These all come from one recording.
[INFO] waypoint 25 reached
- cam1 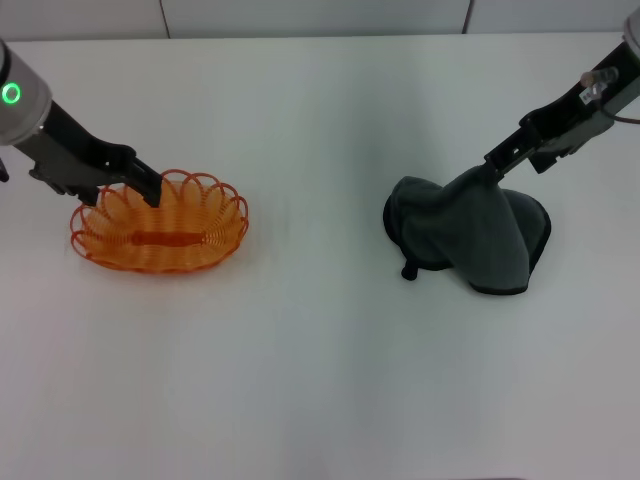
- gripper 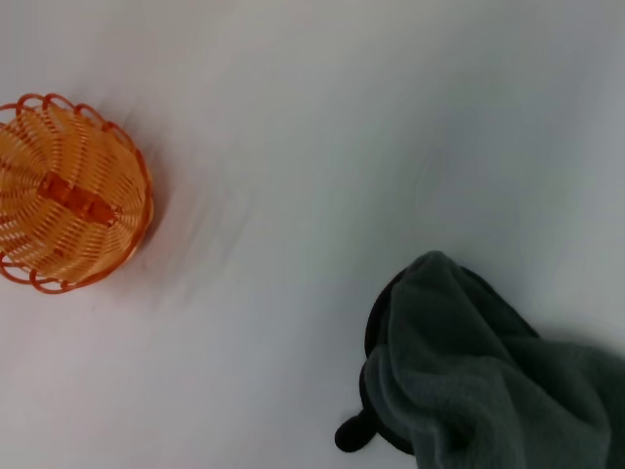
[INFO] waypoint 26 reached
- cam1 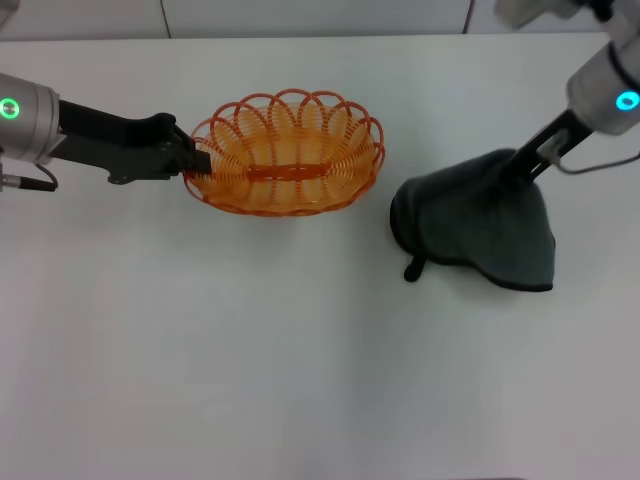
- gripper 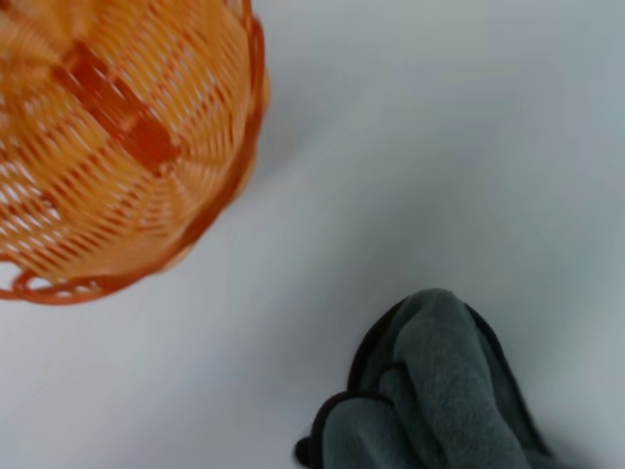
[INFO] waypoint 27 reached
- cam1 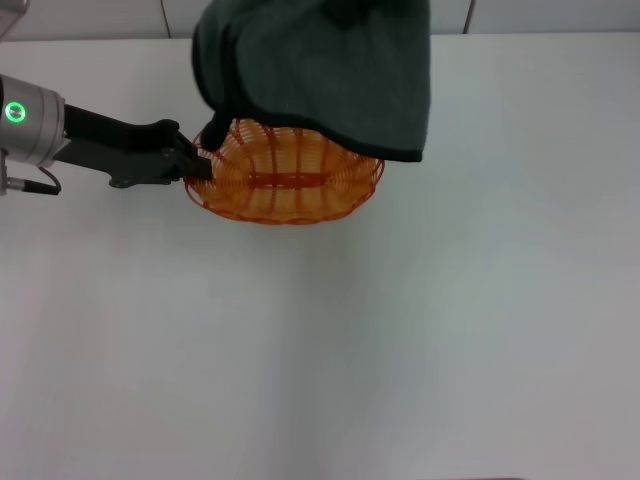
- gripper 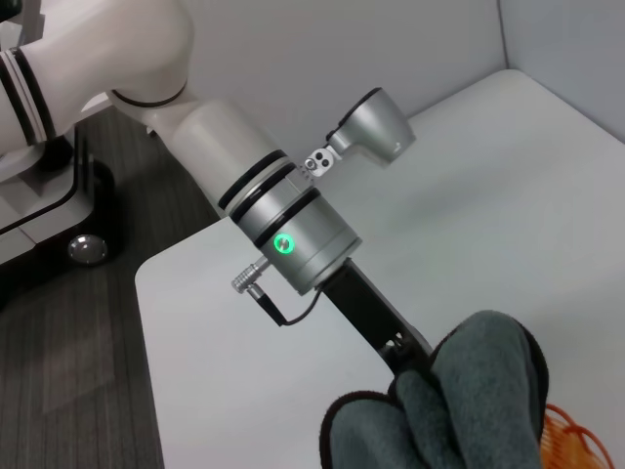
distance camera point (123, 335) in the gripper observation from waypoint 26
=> 34.7 cm
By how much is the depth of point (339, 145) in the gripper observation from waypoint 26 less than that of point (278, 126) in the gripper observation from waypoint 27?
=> 41.3 cm
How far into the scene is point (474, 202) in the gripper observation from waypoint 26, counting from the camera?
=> 33.2 cm
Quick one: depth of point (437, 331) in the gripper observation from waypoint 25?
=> 34.9 cm
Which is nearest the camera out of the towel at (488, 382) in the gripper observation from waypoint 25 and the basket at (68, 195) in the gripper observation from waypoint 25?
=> the towel
